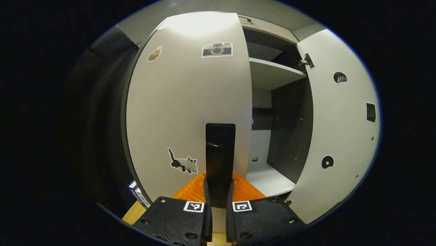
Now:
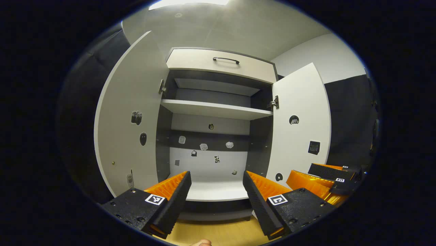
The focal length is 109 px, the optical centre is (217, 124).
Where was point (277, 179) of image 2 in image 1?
[324, 165]
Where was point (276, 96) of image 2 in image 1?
[306, 54]
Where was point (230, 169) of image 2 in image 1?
[251, 154]
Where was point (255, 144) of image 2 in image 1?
[281, 118]
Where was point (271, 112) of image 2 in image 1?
[304, 73]
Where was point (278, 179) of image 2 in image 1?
[325, 165]
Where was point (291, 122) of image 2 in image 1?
[337, 80]
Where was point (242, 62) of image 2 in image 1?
[253, 20]
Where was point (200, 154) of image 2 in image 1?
hidden
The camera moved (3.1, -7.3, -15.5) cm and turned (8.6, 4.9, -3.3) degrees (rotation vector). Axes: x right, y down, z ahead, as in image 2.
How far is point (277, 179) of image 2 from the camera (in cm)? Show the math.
In image 1: (324, 165)
Lens distortion: too large to triangulate
Depth ~ 31.6 cm
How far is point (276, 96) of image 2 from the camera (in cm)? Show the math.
In image 1: (306, 54)
Lens distortion: too large to triangulate
Depth ~ 39.0 cm
